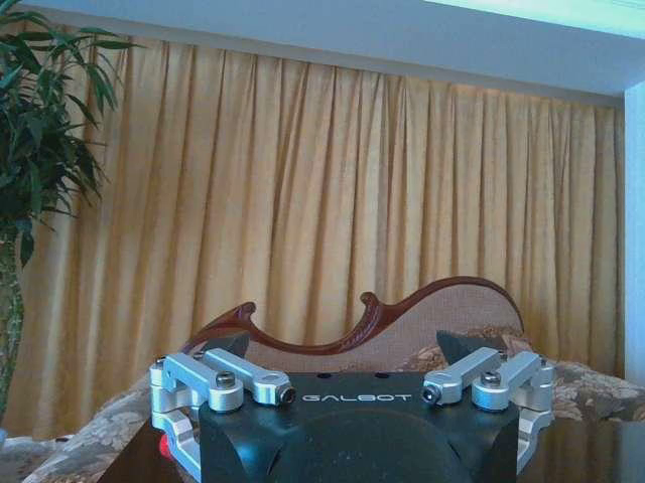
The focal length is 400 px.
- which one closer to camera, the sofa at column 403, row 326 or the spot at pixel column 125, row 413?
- Pretty sure it's the spot at pixel column 125, row 413.
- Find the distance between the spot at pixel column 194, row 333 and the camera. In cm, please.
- Looks like 224.6 cm.
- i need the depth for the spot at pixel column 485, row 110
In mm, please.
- Depth: 2624 mm.
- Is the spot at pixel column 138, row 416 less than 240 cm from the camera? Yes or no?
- Yes.
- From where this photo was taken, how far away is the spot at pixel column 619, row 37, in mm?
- 1855 mm from the camera.
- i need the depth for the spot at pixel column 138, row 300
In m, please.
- About 2.190 m from the camera.
